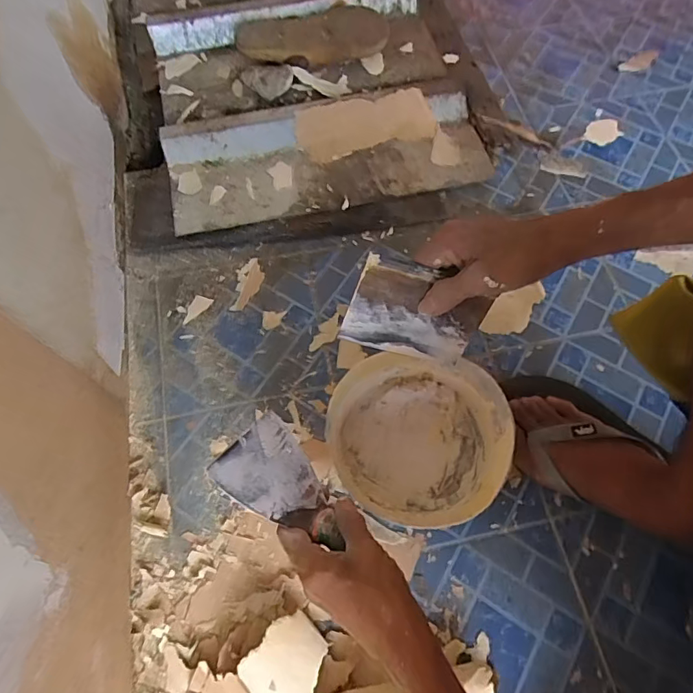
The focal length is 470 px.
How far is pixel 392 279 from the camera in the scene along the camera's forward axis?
0.384 metres

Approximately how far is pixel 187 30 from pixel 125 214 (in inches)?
14.52

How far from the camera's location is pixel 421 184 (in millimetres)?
681

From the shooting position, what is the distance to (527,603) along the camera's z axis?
47.3 centimetres

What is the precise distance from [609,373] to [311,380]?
1.207ft

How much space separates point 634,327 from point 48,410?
1.677 feet

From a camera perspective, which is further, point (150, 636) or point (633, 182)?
point (633, 182)

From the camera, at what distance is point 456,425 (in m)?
0.537

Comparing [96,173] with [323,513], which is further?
[96,173]

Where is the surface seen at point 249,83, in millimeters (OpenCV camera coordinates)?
(-154, -414, 735)

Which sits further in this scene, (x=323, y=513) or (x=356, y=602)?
(x=323, y=513)

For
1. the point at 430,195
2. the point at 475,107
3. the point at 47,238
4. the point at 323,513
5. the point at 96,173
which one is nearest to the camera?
the point at 323,513

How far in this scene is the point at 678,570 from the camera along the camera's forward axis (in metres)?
0.475

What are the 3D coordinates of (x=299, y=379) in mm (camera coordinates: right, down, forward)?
(-57, 40, 569)

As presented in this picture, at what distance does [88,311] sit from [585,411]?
1.840 feet

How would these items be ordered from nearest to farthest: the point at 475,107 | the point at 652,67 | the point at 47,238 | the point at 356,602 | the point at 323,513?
the point at 356,602
the point at 323,513
the point at 47,238
the point at 475,107
the point at 652,67

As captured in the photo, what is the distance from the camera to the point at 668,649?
1.498 feet

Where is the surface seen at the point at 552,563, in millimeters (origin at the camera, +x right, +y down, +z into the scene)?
(216, 227, 489)

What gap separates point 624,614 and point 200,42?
3.310 ft

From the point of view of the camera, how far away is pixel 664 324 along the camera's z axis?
411 mm

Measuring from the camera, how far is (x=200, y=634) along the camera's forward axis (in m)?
0.456

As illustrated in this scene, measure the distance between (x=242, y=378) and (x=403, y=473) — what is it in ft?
0.731

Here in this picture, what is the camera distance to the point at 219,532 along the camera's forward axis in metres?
0.496
